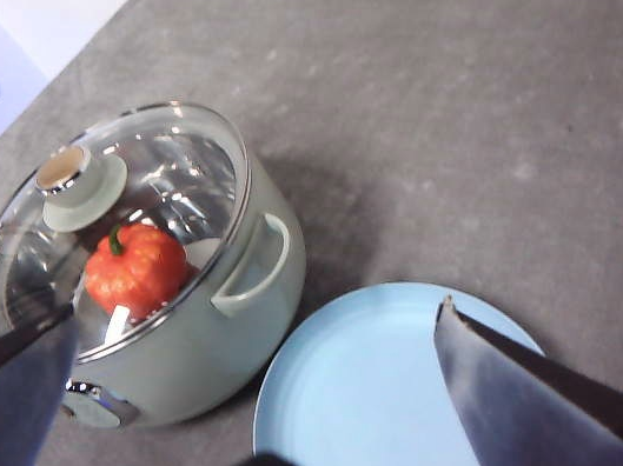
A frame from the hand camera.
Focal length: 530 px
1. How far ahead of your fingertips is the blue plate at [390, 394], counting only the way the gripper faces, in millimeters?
184 mm.
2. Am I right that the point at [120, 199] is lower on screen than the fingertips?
No.
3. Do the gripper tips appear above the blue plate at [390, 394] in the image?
Yes.
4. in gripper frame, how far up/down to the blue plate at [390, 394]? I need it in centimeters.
Down 17.8 cm.
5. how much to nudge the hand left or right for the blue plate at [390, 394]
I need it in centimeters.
Right 9.3 cm.
